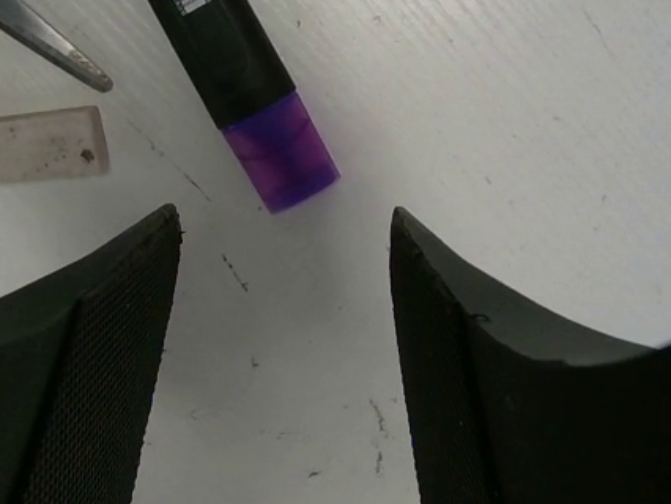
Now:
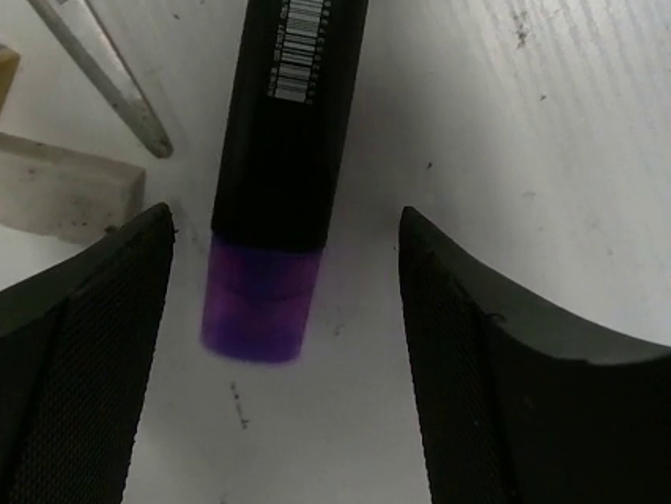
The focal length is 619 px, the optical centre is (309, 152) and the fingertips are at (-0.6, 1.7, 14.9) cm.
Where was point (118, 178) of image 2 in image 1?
[78, 111]
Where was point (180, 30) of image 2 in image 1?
out of view
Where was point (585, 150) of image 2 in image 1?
out of view
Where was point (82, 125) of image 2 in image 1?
[38, 89]
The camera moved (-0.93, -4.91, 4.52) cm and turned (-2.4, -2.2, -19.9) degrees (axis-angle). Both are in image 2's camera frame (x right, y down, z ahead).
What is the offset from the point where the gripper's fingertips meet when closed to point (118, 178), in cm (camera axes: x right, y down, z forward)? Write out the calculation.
Same point in image 1: (78, 111)
Lens distortion: small
Without the rotation = (78, 111) rotated by (2.4, 2.2, 19.9) degrees = (135, 14)
Shift in y = 14 − 178 = -164 px
Pixels from centre = 14 − 152 = -138 px
Depth = (focal length × move down − pixels from centre × move ahead) / shift = (619 × (-4.91) − (-138) × 4.52) / (-164) = (-3039.29 − (-623.76)) / (-164) = -2415.53 / (-164) = 14.7 cm
Right of the camera = (x − centre x) × depth / focal length = (118 − 309) × 14.7 / 619 = -4.5 cm
Down from the camera = (y − centre y) × depth / focal length = (178 − 152) × 14.7 / 619 = 0.6 cm
Offset = (right, down, depth) − fingertips = (-4.5, 0.6, 14.7) − (-0.6, 1.7, 14.9) = (-3.9, -1.1, -0.2) cm
Between the fingers? maybe
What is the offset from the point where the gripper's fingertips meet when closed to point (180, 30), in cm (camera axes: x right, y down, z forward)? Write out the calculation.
Same point in image 1: out of view, so can't triangulate
Depth ≈ 14.4 cm
Right of the camera = (x − centre x) × depth / focal length = (180 − 309) × 14.4 / 619 = -3.0 cm
Down from the camera = (y − centre y) × depth / focal length = (30 − 152) × 14.4 / 619 = -2.8 cm
Offset = (right, down, depth) − fingertips = (-3.0, -2.8, 14.4) − (-0.6, 1.7, 14.9) = (-2.4, -4.5, -0.5) cm
Between the fingers? no
